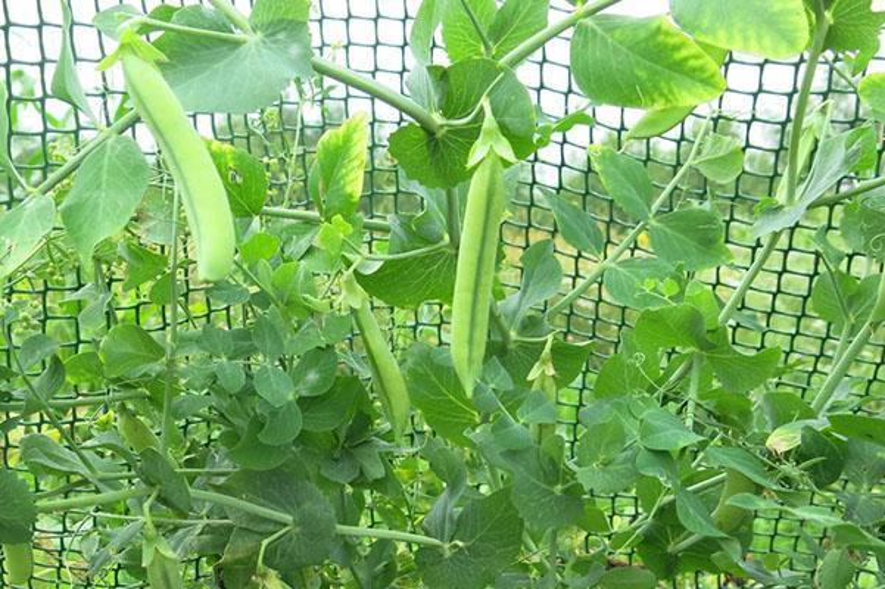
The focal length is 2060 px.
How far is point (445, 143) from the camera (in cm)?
72.2
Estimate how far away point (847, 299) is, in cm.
87.3
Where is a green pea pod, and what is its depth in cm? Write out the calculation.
Position in the image: (476, 268)
Endpoints: (464, 389), (491, 150)
Apparent size = sqrt((491 - 464)^2 + (389 - 150)^2) = 241 px
Physical size: about 7.9 cm
Depth = focal length * physical size / apparent size = 2060 * 7.9 / 241 = 67.5 cm
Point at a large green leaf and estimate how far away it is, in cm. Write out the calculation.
Position in the image: (642, 64)
Endpoints: (572, 47), (725, 83)
Apparent size = sqrt((725 - 572)^2 + (83 - 47)^2) = 157 px
Physical size: about 5.3 cm
Depth = focal length * physical size / apparent size = 2060 * 5.3 / 157 = 69.5 cm
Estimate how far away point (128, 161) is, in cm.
68.1
